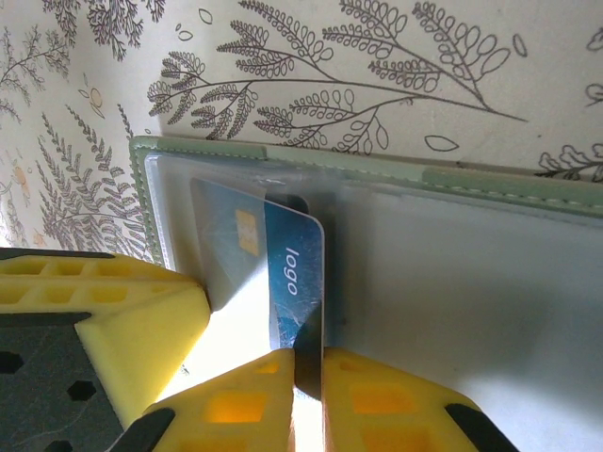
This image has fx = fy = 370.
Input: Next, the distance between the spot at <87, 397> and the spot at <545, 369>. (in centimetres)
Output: 10.4 centimetres.
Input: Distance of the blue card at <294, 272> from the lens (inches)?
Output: 3.3 inches.
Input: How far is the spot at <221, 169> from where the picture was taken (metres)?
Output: 0.098 metres.
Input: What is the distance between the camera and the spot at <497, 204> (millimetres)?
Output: 66 millimetres.
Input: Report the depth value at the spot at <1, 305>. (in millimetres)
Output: 88 millimetres.
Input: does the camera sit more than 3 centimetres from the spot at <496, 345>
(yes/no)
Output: Yes.
